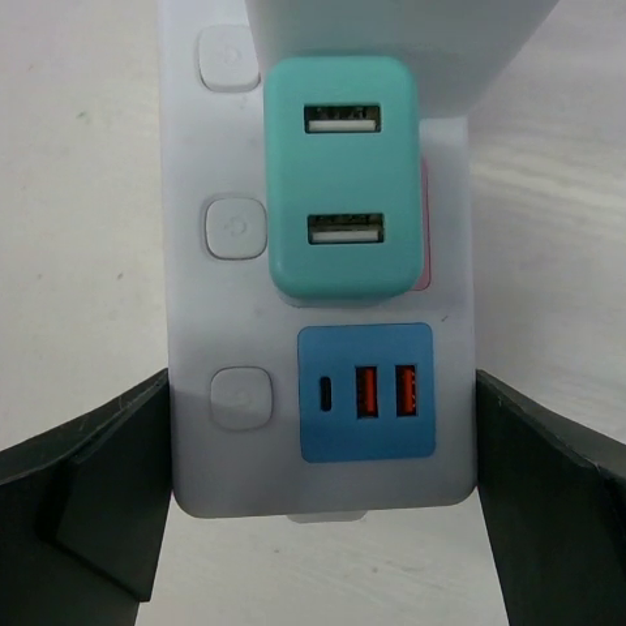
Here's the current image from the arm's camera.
Please work out how wide the teal two-port plug at (342,114) is.
A) 0.032 meters
B) 0.018 meters
Answer: A)
what is distance between the teal two-port plug at (342,114) and the white power strip at (240,466)
A) 0.086 meters
B) 0.189 meters
Answer: A)
Sanity check: how long is the teal two-port plug at (342,114) really?
A) 0.031 meters
B) 0.050 meters
C) 0.081 meters
Answer: B)
The white power strip at (240,466) is how far from the camera?
A) 0.052 meters
B) 0.081 meters
C) 0.128 meters
D) 0.033 meters
Answer: C)
